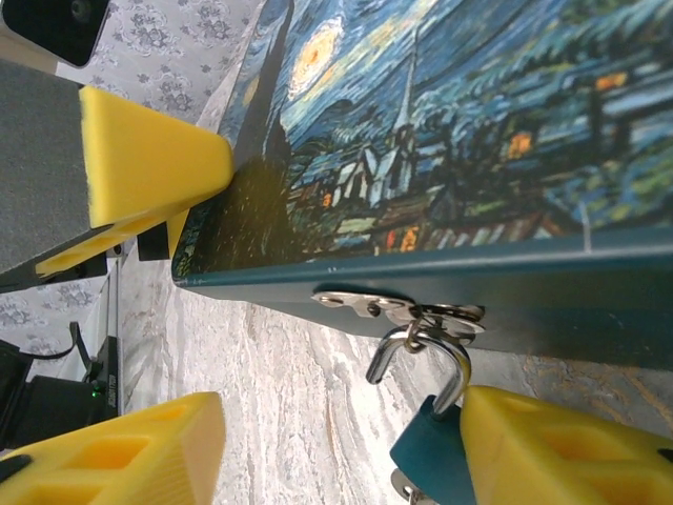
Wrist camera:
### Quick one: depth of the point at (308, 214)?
0.078m.

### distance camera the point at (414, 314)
0.071m.

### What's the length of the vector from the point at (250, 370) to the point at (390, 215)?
0.182m.

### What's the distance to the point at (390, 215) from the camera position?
0.060m.

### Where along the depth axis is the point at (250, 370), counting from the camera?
0.220m.

